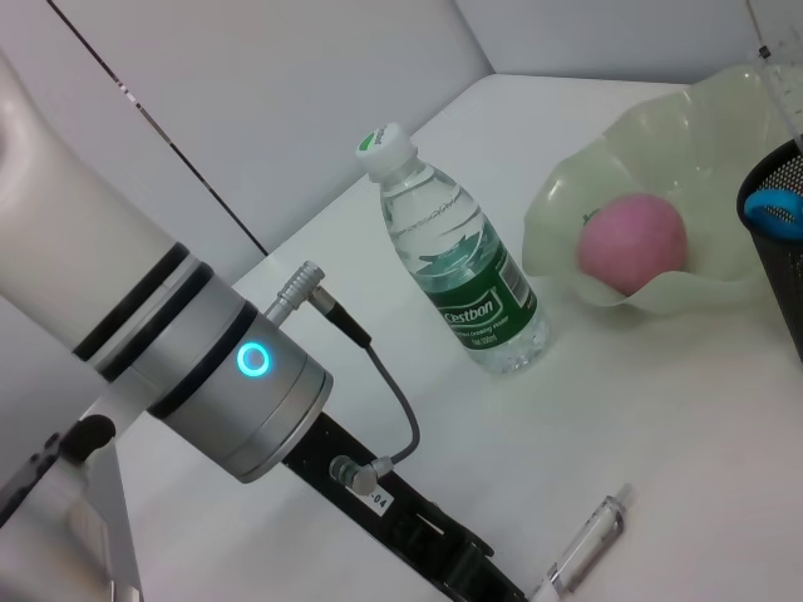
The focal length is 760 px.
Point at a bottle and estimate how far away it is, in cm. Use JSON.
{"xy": [447, 243], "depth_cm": 45.0}
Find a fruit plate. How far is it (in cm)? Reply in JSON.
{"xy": [684, 147], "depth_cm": 53.7}
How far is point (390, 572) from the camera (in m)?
0.433
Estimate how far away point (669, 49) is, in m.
0.660
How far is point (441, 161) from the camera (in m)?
0.835
